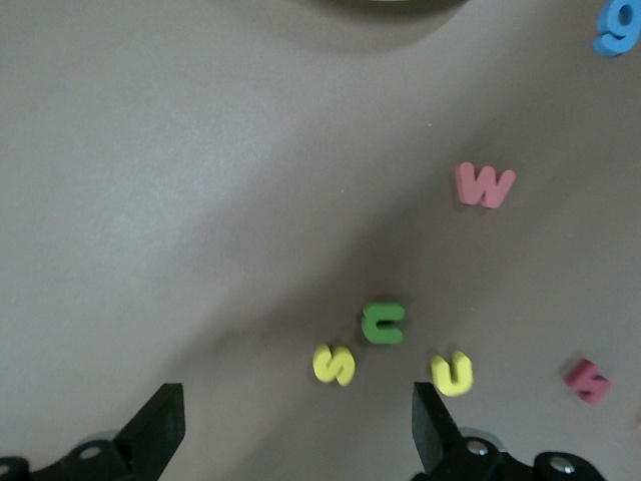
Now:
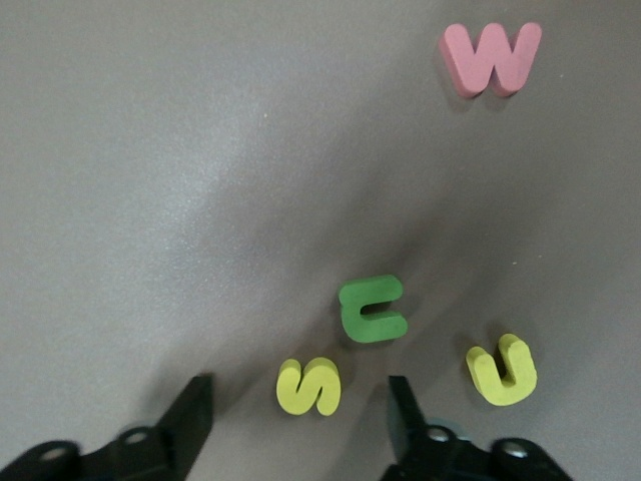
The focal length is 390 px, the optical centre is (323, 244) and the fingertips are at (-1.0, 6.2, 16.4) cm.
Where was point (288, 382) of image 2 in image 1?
[322, 360]
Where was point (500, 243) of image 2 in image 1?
[465, 295]
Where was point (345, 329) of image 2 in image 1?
[363, 332]
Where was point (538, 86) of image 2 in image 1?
[507, 206]
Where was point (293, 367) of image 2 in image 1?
[327, 350]
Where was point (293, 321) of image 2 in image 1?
[331, 321]
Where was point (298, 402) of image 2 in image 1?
[327, 374]
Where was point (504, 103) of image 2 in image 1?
[486, 211]
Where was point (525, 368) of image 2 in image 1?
[466, 374]
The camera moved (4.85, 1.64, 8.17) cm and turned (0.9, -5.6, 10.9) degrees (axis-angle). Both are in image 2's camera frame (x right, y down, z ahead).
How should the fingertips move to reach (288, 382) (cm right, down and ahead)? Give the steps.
Same point in image 1: (322, 360)
Lens distortion: small
Without the rotation = (322, 360) rotated by (-0.9, 5.6, -10.9) degrees = (383, 362)
Disparity in x = 383 - 288 = 95 px
Pixels from centre = 383 - 323 = 60 px
Depth = (focal length × move right - pixels from centre × move ahead) / disparity = (390 × 4.85 - 60 × 8.17) / 95 = (1891.5 - 490.2) / 95 = 1401.3 / 95 = 14.8 cm
Right of the camera = (x - centre x) × depth / focal length = (288 - 323) × 14.8 / 390 = -1.3 cm
Down from the camera = (y - centre y) × depth / focal length = (382 - 244) × 14.8 / 390 = 5.2 cm
From the fingertips = (right, down, depth) - fingertips = (-1.3, 5.2, 14.8) - (-1.0, 6.2, 16.4) = (-0.3, -1.0, -1.6) cm
Between the fingers? maybe
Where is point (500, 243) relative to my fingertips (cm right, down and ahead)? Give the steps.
Same point in image 1: (465, 295)
Lens distortion: small
Without the rotation = (465, 295) rotated by (-0.9, 5.6, -10.9) degrees = (518, 271)
Disparity in y = 271 - 243 = 28 px
Pixels from centre = 271 - 244 = 27 px
Depth = (focal length × move down - pixels from centre × move ahead) / disparity = (390 × 1.64 - 27 × 8.17) / 28 = (639.6 - 220.59) / 28 = 419.01 / 28 = 15.0 cm
Right of the camera = (x - centre x) × depth / focal length = (500 - 323) × 15.0 / 390 = 6.8 cm
Down from the camera = (y - centre y) × depth / focal length = (243 - 244) × 15.0 / 390 = 0.0 cm
From the fingertips = (right, down, depth) - fingertips = (6.8, 0.0, 15.0) - (-1.0, 6.2, 16.4) = (7.8, -6.2, -1.4) cm
Between the fingers? no
